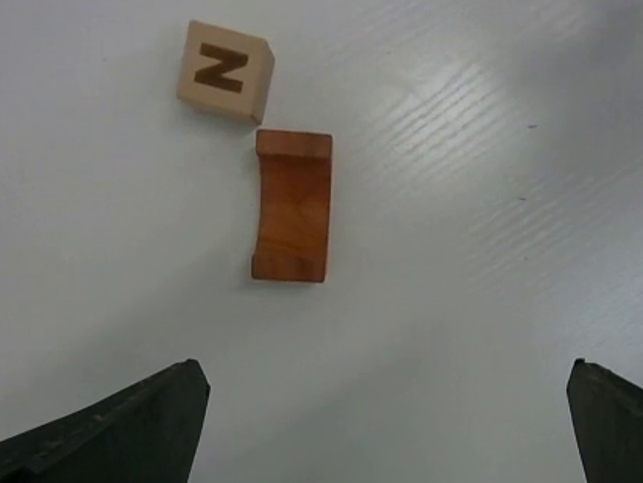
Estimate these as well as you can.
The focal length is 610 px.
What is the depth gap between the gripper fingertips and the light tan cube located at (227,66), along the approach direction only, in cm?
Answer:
About 13.9 centimetres.
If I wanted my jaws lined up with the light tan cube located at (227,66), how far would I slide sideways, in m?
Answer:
0.064 metres to the left.
